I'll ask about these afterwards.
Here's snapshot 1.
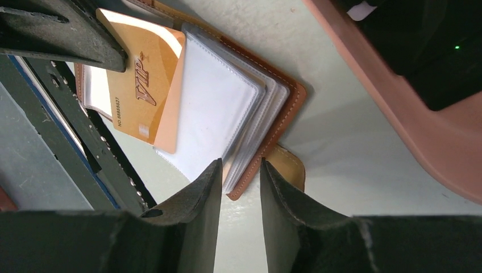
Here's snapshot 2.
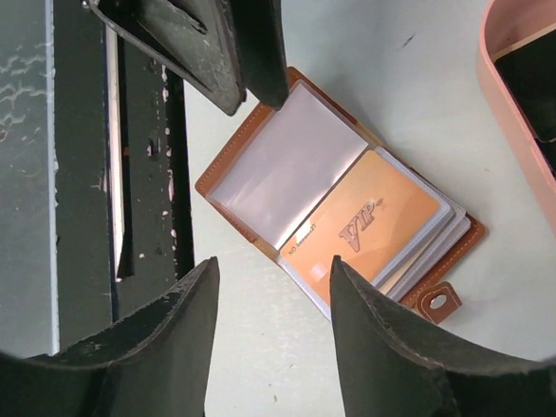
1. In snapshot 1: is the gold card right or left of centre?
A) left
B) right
A) left
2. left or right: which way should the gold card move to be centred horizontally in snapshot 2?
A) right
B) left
B) left
